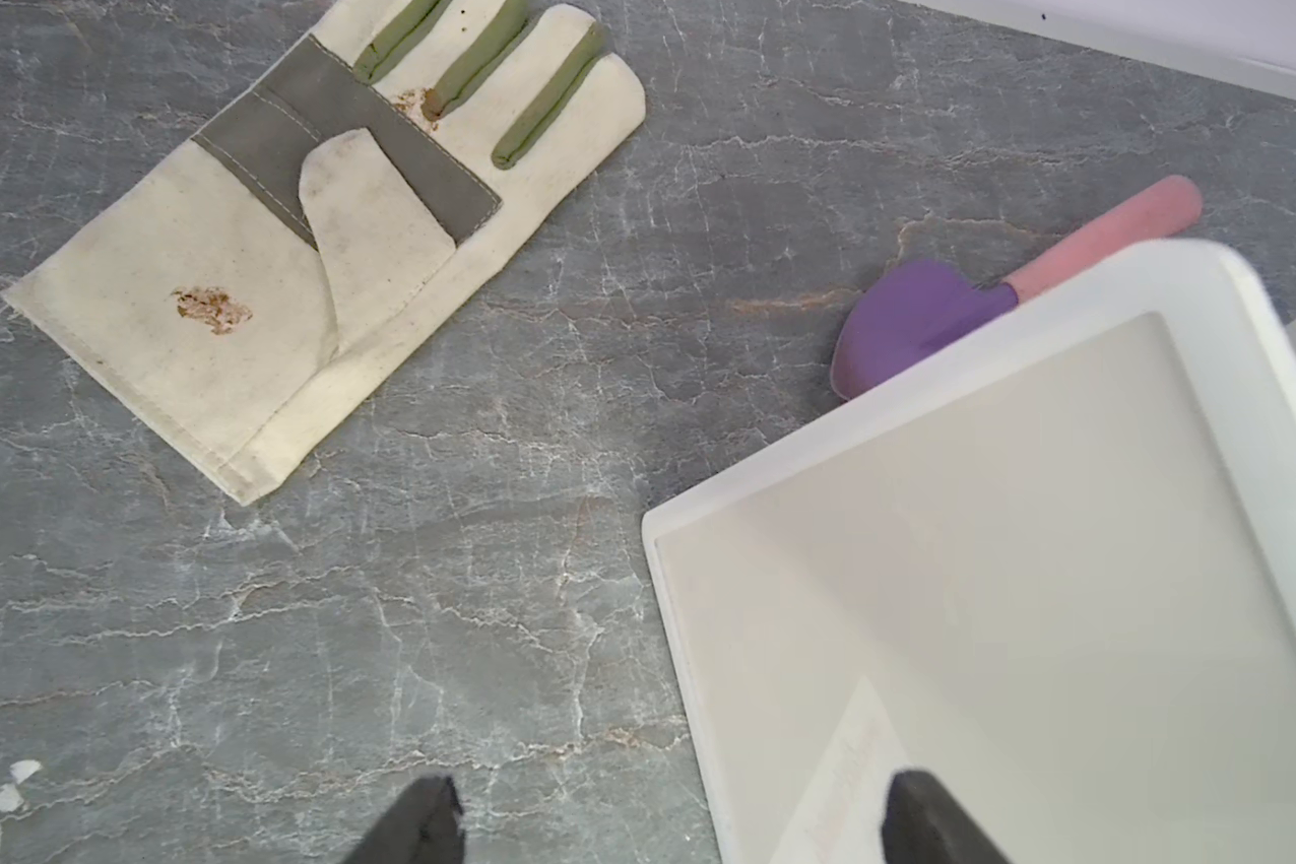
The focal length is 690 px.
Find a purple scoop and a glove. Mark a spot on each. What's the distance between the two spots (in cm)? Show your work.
Purple scoop: pixel (924, 308), depth ≈ 33.2 cm
Glove: pixel (254, 287), depth ≈ 29.0 cm
Offset across the image ≈ 30.0 cm
Depth offset = 33.2 - 29.0 = 4.2 cm
Distance = √(offset across the image² + depth offset²) = √(30.0² + 4.2²) = 30.3 cm
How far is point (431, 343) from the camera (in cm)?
30.0
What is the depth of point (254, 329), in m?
0.285
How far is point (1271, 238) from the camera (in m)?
0.395
